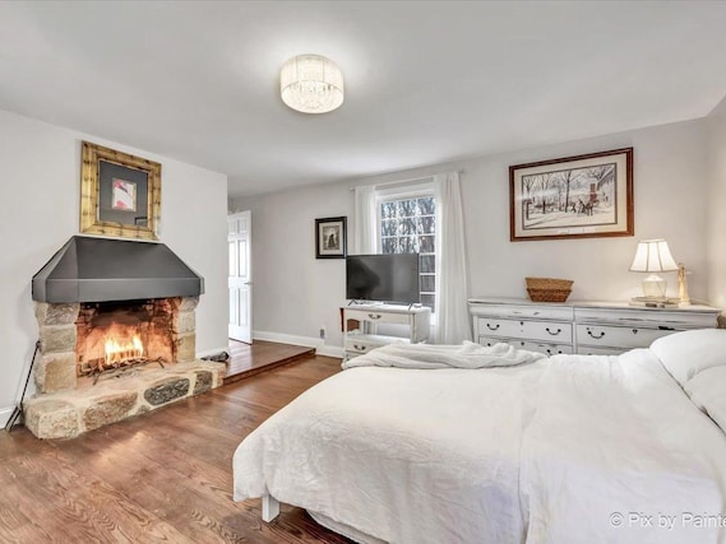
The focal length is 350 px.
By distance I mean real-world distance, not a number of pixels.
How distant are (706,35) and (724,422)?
2016 millimetres

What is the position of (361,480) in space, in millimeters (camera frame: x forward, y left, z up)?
(1332, 8, -800)

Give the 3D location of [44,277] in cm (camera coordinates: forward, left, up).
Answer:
(261, 249, -4)

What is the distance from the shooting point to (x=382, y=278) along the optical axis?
4.15m

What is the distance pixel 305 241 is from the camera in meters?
5.13

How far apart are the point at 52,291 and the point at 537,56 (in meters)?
3.70

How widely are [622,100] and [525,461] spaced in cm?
277

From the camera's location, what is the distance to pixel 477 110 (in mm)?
2733

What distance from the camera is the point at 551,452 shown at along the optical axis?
3.61 ft

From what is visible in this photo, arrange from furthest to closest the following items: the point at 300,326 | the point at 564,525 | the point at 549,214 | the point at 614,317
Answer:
the point at 300,326 → the point at 549,214 → the point at 614,317 → the point at 564,525

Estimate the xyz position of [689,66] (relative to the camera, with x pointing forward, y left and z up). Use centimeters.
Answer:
(222, -200, 126)

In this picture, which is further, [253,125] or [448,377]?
[253,125]

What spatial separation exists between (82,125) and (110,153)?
0.37 m

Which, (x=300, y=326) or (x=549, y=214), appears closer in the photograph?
(x=549, y=214)

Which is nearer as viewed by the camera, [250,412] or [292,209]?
[250,412]

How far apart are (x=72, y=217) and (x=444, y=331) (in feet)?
12.5

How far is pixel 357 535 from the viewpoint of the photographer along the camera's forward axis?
1.45 m

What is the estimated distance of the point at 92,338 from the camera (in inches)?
127

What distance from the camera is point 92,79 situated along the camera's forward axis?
7.14 ft

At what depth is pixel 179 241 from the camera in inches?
151

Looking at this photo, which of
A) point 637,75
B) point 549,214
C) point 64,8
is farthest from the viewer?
point 549,214

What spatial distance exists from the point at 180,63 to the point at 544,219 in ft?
11.0

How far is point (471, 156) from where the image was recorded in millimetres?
3818
